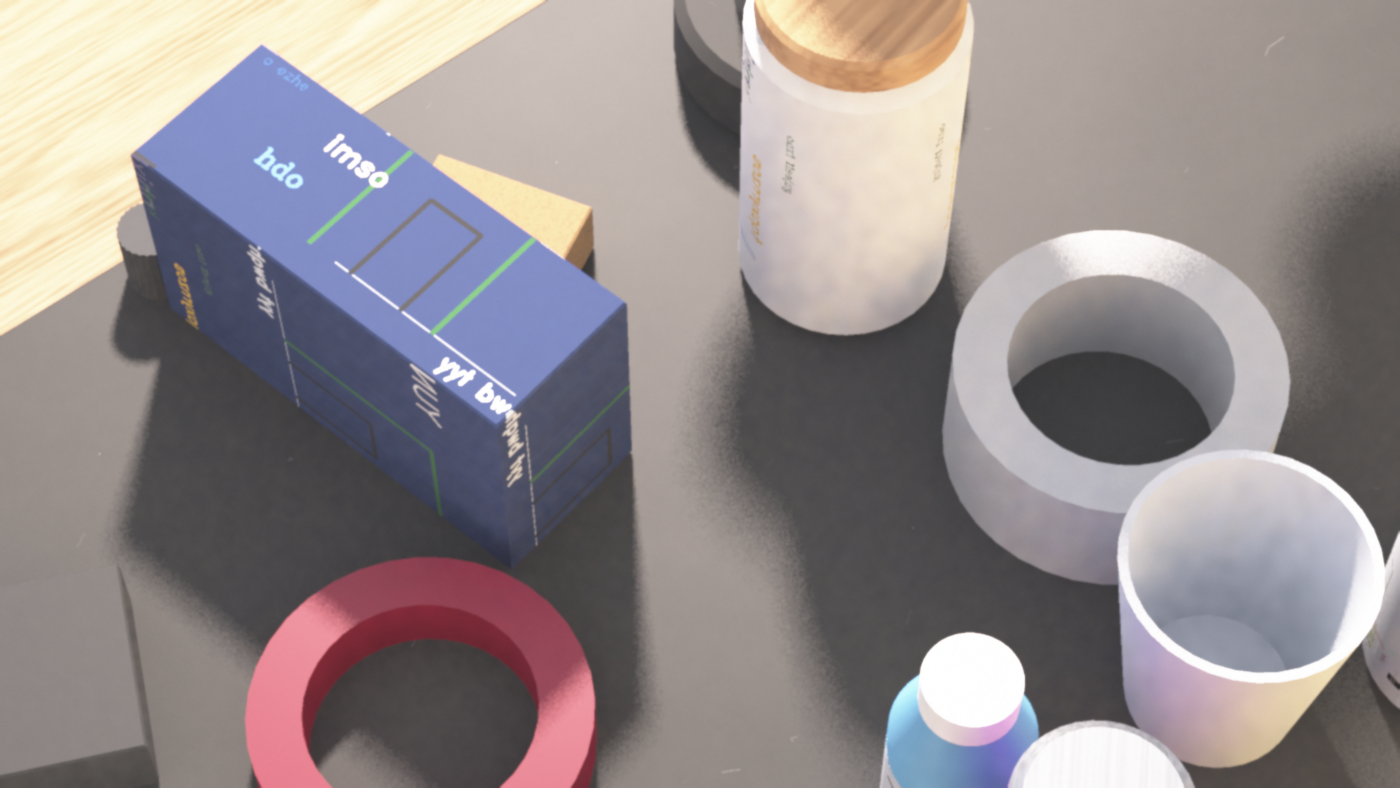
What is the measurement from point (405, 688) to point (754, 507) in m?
0.14

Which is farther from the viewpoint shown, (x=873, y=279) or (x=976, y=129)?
(x=976, y=129)

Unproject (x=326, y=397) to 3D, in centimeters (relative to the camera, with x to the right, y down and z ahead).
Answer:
(-12.7, 0.1, 102.0)

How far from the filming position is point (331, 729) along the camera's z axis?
98.0cm

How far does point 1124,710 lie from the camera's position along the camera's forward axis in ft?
3.23

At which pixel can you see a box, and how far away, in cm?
(389, 303), 95.8 cm

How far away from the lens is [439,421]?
963mm

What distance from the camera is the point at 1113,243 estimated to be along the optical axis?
102.5cm

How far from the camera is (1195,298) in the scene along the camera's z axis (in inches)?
39.88

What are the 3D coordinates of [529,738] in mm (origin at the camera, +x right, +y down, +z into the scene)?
(-56, 113, 978)

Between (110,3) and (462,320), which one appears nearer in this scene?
(462,320)

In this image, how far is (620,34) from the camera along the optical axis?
1135mm

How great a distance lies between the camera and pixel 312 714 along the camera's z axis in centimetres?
97.7

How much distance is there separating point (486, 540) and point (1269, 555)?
0.851 ft

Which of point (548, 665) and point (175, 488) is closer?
point (548, 665)

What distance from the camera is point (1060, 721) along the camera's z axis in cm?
98.2

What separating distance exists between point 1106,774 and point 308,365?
328 millimetres

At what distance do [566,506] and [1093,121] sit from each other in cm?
25.6

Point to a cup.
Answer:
[1239,600]
